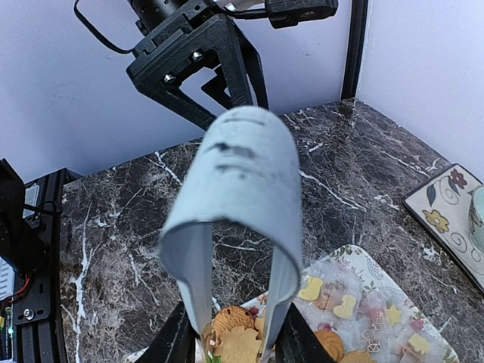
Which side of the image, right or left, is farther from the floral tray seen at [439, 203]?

left

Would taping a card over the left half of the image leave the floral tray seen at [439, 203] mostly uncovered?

yes

